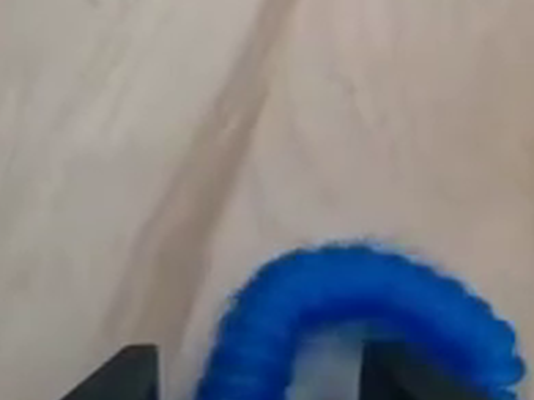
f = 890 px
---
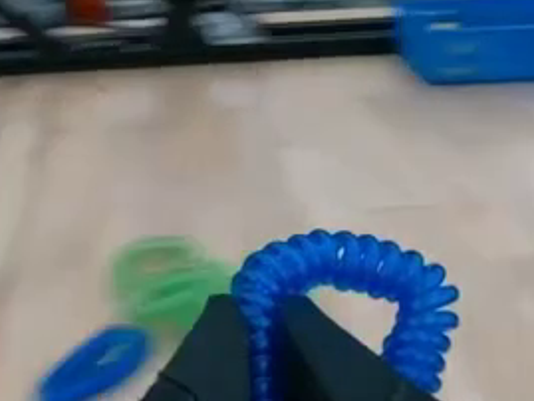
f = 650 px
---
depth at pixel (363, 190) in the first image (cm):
12.6
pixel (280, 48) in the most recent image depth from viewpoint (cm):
70.1
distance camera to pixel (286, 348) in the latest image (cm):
8.7
